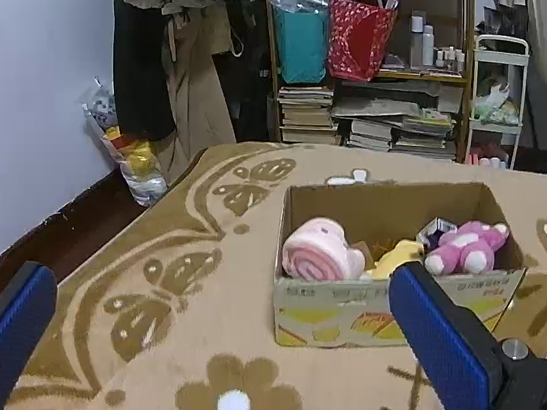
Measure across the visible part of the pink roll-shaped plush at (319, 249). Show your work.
Real span: about 6.9 cm
Edges: (282, 251), (354, 249)
Apparent span = sqrt((354 - 282)^2 + (251 - 249)^2) = 72 px
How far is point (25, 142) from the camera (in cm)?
115.8
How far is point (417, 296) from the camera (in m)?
0.089
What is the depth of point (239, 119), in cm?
143.6
